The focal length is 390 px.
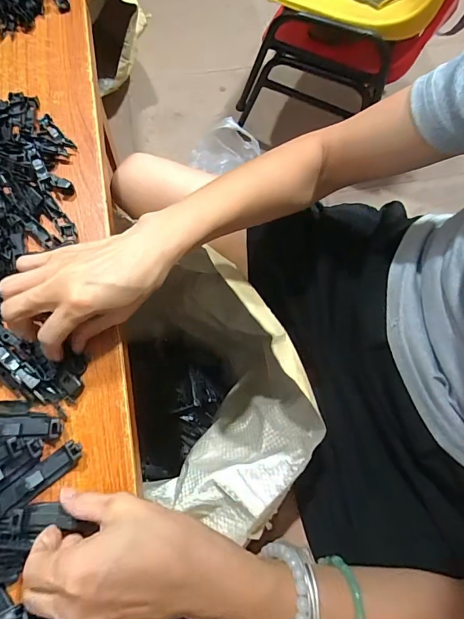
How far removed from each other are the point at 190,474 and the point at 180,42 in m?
1.349

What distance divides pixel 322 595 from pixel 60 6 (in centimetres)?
61.6

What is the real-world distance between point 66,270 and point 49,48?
0.316 m

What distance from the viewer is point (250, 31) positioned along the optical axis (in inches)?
50.17

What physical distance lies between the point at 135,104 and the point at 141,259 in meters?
1.020

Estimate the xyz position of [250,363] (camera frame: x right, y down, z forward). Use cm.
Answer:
(2.5, 7.5, 59.4)

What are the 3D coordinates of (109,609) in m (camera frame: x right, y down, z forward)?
(-0.069, 0.163, 0.233)

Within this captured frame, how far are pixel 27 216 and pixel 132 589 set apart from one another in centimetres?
29.4

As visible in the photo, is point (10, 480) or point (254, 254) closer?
point (10, 480)

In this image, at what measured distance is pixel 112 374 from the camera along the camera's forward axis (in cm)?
32.3

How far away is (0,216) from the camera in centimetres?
32.9

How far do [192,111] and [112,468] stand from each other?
1.112 meters

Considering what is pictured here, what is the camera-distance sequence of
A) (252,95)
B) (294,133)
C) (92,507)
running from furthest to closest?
(294,133) > (252,95) > (92,507)

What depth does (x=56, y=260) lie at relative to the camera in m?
0.281

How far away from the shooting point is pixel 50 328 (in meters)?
0.270

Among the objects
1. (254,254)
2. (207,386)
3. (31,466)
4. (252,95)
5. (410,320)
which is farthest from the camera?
(252,95)

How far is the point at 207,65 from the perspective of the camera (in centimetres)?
119.2

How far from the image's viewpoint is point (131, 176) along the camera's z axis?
46.0 cm

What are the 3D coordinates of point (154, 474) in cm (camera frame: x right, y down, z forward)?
(-14.0, 28.4, 71.6)

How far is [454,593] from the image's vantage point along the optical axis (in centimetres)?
28.6

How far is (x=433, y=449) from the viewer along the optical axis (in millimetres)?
377

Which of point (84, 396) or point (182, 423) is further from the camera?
point (182, 423)

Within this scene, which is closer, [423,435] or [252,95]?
[423,435]
